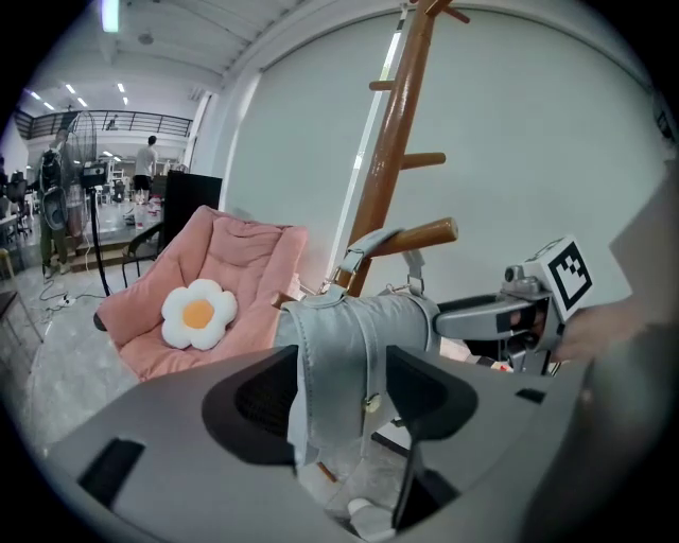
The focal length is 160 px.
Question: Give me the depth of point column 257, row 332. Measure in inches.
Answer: approx. 18.5 inches

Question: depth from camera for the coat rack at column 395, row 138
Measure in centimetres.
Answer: approx. 13.1 centimetres

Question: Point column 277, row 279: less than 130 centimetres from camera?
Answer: yep

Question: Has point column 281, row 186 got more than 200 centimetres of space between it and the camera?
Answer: nope

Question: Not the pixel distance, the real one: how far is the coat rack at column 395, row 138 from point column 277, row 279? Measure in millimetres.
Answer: approx. 580 millimetres

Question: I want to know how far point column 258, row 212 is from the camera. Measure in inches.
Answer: approx. 44.9 inches

